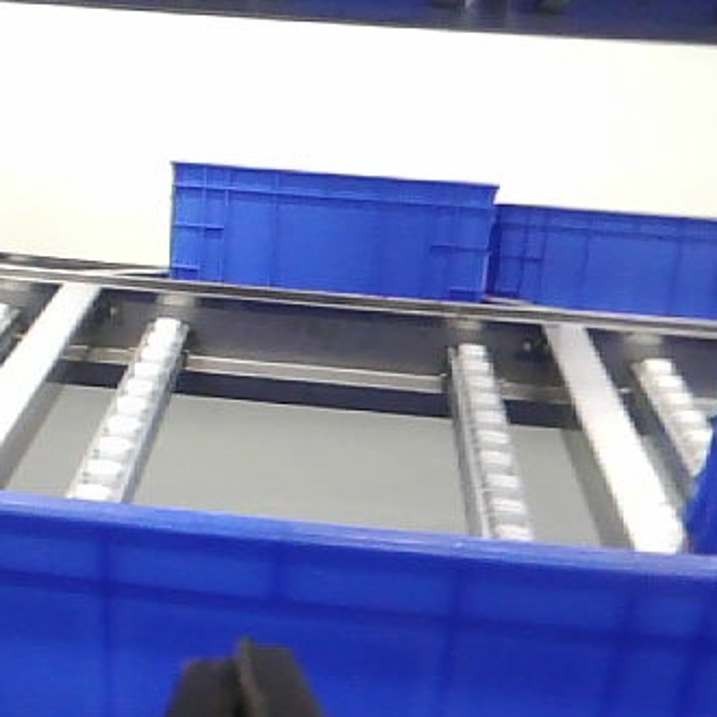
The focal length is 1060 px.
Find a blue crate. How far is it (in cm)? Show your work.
Position in the image: (342, 233)
Edges: (173, 221), (489, 244)
Apparent size = √((489 - 173)² + (244 - 221)²) = 317 px
Actual size ≈ 38.3 cm
Distance from the camera = focal length × actual size / apparent size = 1060 × 38.3 / 317 = 128.1 cm
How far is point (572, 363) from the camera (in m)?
0.914
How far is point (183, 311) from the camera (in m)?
1.010
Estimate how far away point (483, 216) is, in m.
1.274
